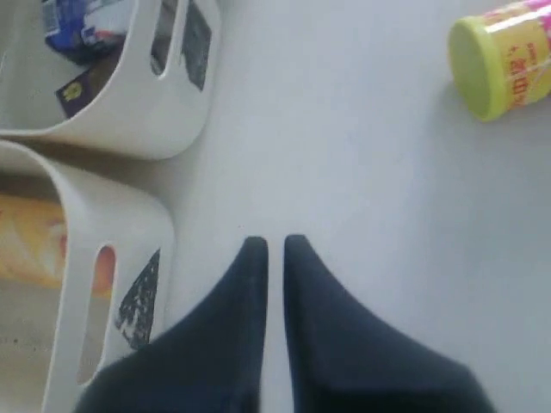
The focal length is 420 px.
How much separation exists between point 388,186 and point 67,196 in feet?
0.709

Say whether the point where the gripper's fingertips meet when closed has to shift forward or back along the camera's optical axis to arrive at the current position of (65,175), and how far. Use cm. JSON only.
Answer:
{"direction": "forward", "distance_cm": 11.7}

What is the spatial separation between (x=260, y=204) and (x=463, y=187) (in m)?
0.151

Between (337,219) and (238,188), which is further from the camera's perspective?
(238,188)

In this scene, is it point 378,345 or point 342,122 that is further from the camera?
point 342,122

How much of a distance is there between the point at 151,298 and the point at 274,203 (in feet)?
0.379

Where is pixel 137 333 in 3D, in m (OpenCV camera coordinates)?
(-0.093, 0.100, 0.293)

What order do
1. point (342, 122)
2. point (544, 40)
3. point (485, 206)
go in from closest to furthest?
point (544, 40) → point (485, 206) → point (342, 122)

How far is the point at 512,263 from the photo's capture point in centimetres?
29.2

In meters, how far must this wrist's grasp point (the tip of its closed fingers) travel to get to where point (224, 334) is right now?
0.047

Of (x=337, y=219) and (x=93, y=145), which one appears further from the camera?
(x=337, y=219)

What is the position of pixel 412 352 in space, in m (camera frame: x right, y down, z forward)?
(0.022, 0.026, 0.069)

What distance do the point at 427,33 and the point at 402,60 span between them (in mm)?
27

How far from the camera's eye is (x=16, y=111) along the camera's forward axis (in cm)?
40.5

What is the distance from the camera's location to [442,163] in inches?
12.28

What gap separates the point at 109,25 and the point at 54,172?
172mm

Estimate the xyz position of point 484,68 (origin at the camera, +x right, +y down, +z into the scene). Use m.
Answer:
(0.124, -0.070, 0.252)

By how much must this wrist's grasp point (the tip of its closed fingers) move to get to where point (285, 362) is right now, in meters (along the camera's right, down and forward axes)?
(0.007, 0.098, 0.197)

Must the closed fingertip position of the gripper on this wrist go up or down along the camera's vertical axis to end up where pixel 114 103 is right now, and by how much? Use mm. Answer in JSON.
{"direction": "up", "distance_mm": 78}

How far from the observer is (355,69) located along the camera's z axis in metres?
0.338

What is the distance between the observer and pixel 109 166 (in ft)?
1.235

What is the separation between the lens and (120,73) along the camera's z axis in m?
0.230

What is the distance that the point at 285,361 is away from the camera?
1.038ft

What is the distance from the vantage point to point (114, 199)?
0.911ft

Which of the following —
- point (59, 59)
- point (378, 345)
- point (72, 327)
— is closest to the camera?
point (378, 345)

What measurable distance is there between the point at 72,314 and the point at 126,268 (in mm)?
59

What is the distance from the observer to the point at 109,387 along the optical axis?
0.180ft
